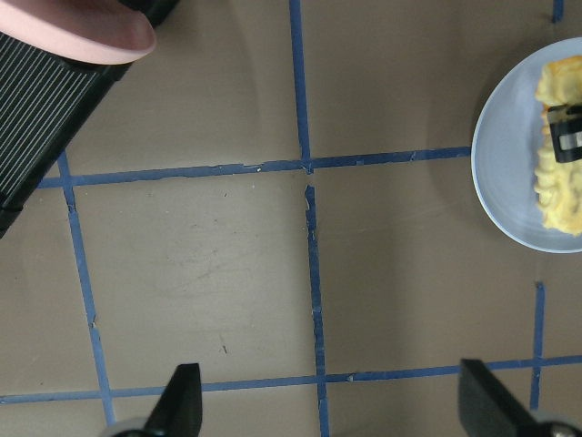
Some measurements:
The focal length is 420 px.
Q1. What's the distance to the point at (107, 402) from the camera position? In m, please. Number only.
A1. 0.471

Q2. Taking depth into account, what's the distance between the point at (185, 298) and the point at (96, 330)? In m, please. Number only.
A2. 0.103

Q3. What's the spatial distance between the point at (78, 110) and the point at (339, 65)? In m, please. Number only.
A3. 0.246

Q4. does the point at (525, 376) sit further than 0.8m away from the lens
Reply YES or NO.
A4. NO.

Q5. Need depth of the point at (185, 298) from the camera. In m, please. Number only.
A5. 0.446

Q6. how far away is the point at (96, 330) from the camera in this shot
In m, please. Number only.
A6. 0.452

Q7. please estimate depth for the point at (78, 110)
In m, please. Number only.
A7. 0.388

